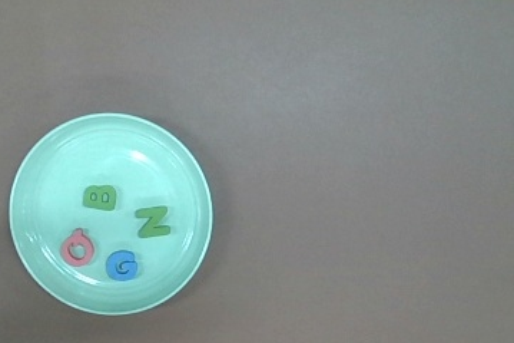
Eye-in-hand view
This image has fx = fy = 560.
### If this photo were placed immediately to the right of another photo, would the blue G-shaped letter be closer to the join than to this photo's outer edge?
Yes.

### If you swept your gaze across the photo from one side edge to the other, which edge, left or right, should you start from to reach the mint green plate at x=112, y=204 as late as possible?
Right.

